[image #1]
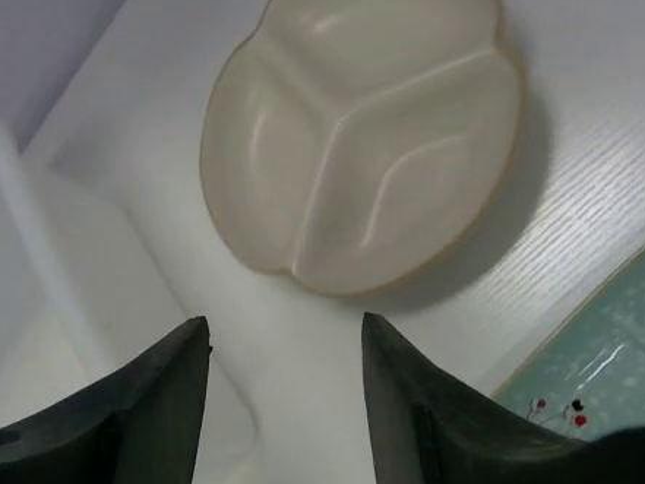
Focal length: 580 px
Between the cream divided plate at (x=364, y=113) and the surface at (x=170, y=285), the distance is 8 inches.
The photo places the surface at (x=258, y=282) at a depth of 15 inches.
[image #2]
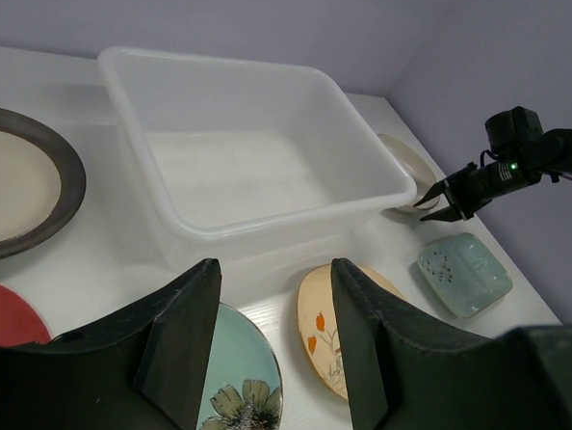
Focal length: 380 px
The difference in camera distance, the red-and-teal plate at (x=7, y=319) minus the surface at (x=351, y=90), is -26 inches.
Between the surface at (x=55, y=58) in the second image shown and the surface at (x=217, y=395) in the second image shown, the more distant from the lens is the surface at (x=55, y=58) in the second image shown.
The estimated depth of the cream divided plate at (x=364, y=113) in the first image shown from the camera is 13 inches.
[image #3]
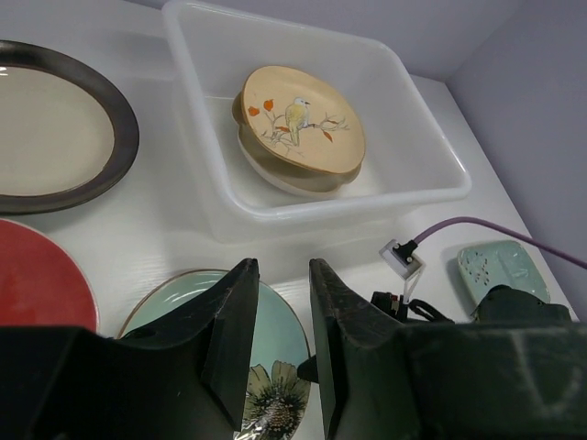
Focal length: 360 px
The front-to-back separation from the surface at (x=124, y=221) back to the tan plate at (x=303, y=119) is 5 inches.
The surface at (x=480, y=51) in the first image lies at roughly 12 inches from the camera.
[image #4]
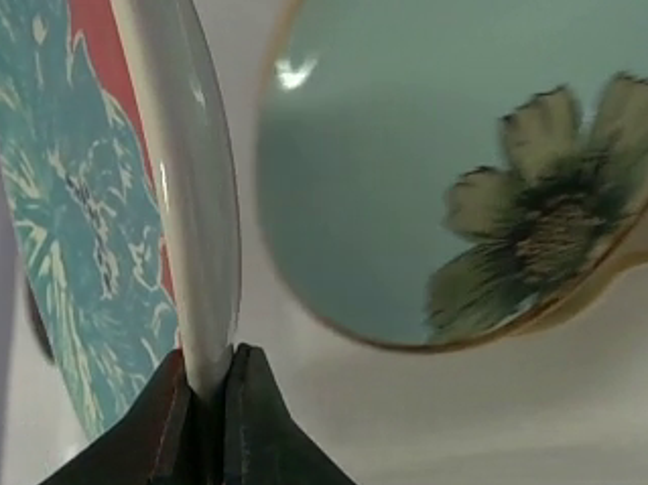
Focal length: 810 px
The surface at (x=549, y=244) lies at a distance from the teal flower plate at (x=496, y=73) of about 2 inches.
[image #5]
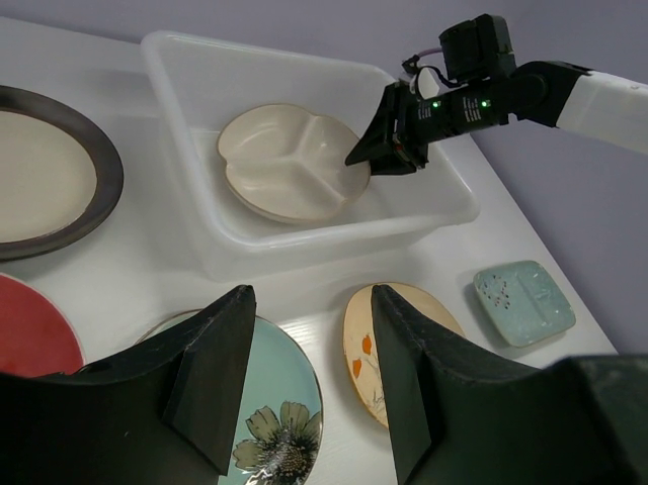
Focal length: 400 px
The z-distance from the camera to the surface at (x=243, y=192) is 20 inches.
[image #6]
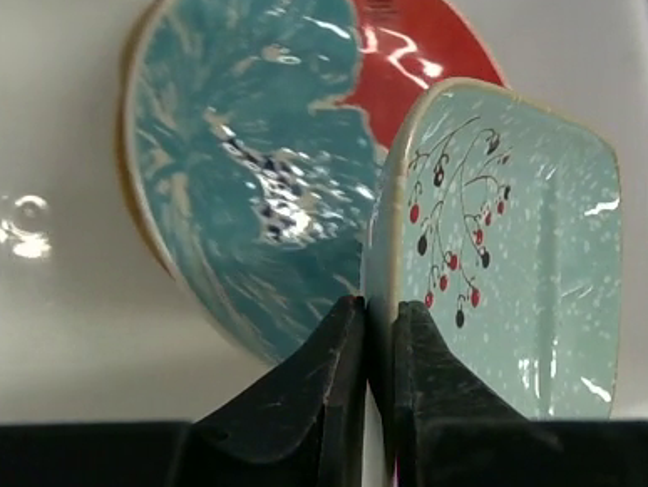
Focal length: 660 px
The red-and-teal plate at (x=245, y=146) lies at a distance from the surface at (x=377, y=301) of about 6 inches.
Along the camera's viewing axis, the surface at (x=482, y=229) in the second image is 33 inches out.
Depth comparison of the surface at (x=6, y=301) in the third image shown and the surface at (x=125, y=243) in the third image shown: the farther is the surface at (x=125, y=243) in the third image shown.
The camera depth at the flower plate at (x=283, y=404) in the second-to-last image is 16 inches.
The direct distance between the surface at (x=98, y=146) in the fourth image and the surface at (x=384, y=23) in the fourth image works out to 6 inches.
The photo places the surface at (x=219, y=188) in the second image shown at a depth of 23 inches.
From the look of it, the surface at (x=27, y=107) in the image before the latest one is 17 inches from the camera.
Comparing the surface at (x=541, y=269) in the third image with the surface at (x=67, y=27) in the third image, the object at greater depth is the surface at (x=541, y=269) in the third image.
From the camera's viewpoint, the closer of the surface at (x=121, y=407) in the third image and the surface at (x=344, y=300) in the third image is the surface at (x=121, y=407) in the third image.
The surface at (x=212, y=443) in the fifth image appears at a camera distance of 4 inches.
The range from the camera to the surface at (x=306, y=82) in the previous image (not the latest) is 23 inches.
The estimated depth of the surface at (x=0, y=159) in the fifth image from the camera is 16 inches.
